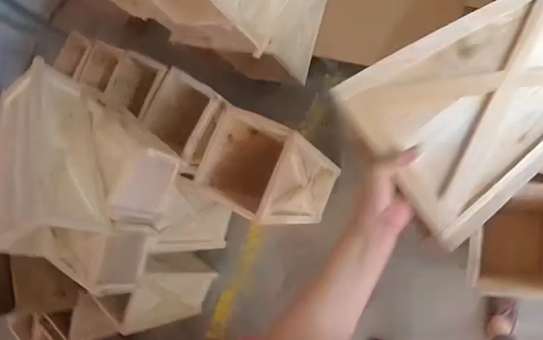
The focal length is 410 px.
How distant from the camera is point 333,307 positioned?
0.44 metres

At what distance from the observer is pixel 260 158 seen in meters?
1.26

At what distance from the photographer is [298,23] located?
130.4cm

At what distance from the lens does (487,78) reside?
0.48m

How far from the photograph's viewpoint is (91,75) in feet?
4.65

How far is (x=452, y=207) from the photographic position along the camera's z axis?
46.4cm

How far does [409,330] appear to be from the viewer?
44.24 inches

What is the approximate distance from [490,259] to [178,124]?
3.473ft

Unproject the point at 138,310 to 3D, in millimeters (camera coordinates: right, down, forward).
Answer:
(-423, 406, 1146)

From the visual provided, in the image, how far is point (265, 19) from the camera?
1154 millimetres

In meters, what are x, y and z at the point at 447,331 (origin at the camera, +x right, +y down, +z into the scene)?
(0.486, 0.483, 1.061)

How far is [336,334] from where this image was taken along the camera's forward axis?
16.86 inches

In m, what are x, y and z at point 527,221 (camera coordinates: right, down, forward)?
(0.771, 0.168, 1.075)
